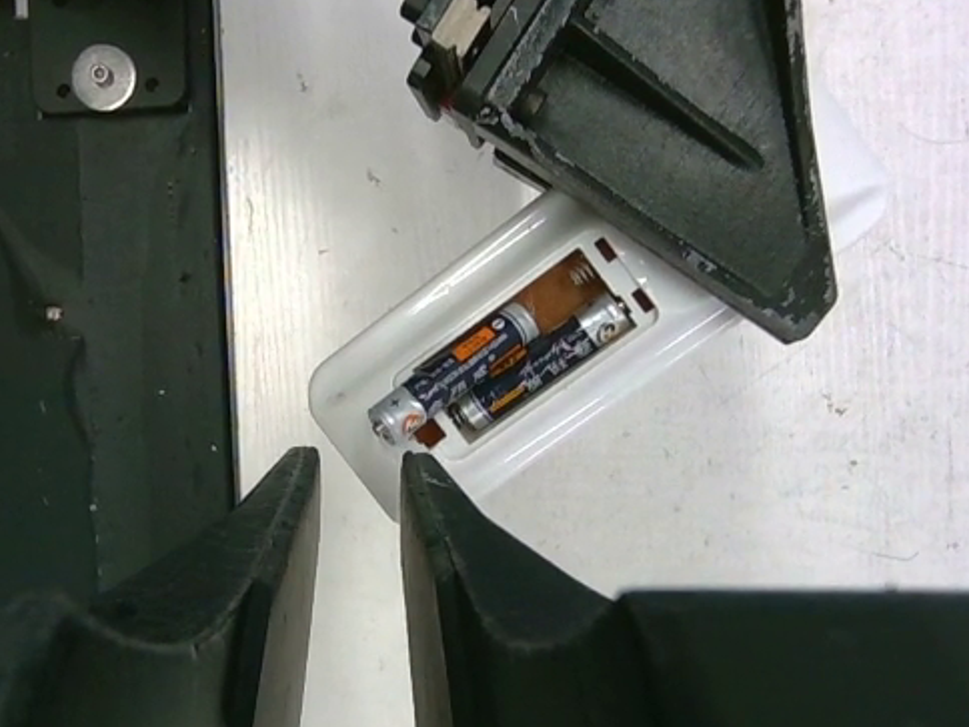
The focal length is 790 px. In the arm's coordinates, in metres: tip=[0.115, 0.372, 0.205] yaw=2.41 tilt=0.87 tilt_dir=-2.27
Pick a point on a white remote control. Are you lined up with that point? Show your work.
White remote control: at (397, 365)
Spot straight below the gripper: (365, 451)
Error right in the image: about 0.007 m
Error up in the image: about 0.020 m
Image right, in the arm's axes = (cos(yaw), sin(yaw)) = (cos(2.41), sin(2.41)) = (-0.744, 0.668)
Image up, in the arm's axes = (-sin(yaw), cos(yaw)) = (-0.668, -0.744)
Move = error right * image right + error up * image up = 0.007 * (-0.744, 0.668) + 0.020 * (-0.668, -0.744) = (-0.019, -0.010) m
New position = tip + move = (0.115, 0.372) + (-0.019, -0.010) = (0.096, 0.362) m
Length of the move = sqrt((-0.019)^2 + (-0.010)^2) = 0.021 m
Lined up (within 0.02 m)? 0.021 >= 0.02, so no
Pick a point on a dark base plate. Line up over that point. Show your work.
Dark base plate: at (37, 293)
Spot straight below the gripper: (365, 451)
Error right in the image: about -0.156 m
Error up in the image: about 0.054 m
Image right, in the arm's axes = (cos(yaw), sin(yaw)) = (cos(2.41), sin(2.41)) = (-0.744, 0.668)
Image up, in the arm's axes = (-sin(yaw), cos(yaw)) = (-0.668, -0.744)
Move = error right * image right + error up * image up = -0.156 * (-0.744, 0.668) + 0.054 * (-0.668, -0.744) = (0.080, -0.144) m
New position = tip + move = (0.115, 0.372) + (0.080, -0.144) = (0.195, 0.228) m
Length of the move = sqrt(0.080^2 + (-0.144)^2) = 0.165 m
Already lined up (within 0.02 m)? 0.165 >= 0.02, so no
